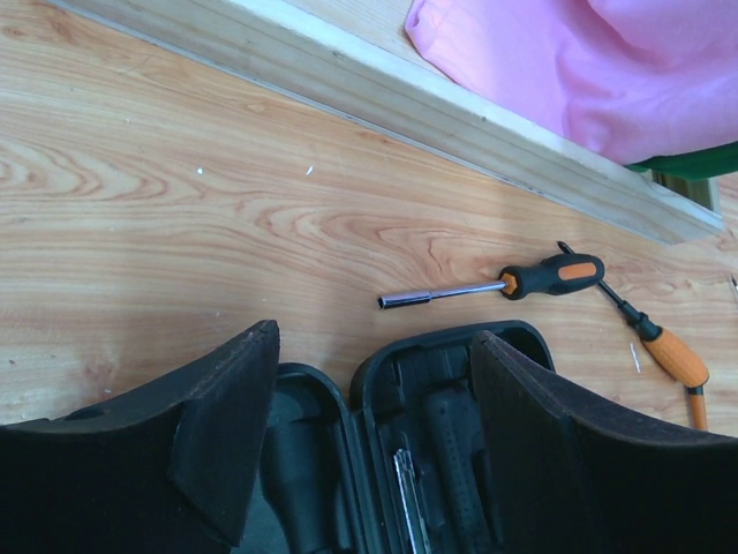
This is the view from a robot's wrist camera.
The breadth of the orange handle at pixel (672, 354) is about 2.7 centimetres.
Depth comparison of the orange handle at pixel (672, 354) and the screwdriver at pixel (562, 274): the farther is the orange handle.
